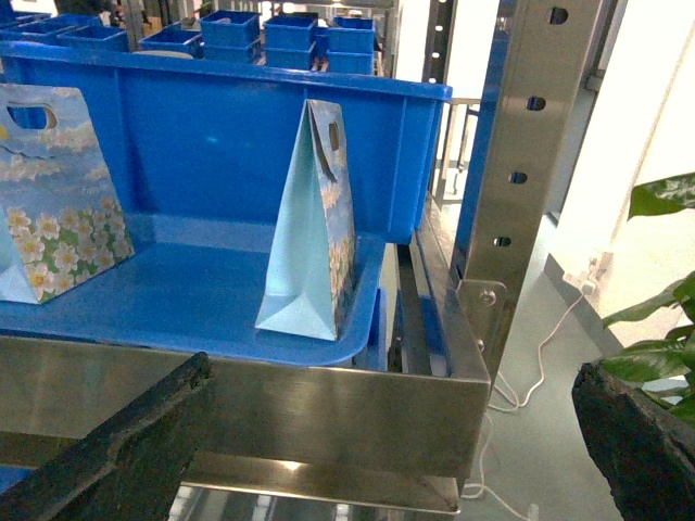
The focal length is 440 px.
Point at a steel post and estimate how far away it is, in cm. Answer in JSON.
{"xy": [532, 163], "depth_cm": 29.6}
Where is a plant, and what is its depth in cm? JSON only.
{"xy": [662, 195], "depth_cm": 84.3}
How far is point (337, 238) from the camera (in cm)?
30.2
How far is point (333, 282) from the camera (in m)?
0.290
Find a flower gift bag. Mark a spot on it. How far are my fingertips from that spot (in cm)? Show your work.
Where the fingertips would meet: at (395, 367), depth: about 10.1 cm
Flower gift bag: at (60, 207), depth: about 34.4 cm
Forward = object depth - fingertip depth = 34.4 - 10.1 = 24.3 cm
Right of the fingertips: about -24.3 cm
Down from the fingertips: about -7.1 cm
Total distance = sqrt(forward^2 + right^2 + down^2) = sqrt(24.3^2 + (-24.3)^2 + (-7.1)^2) = 35.1 cm
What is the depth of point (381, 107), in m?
0.432
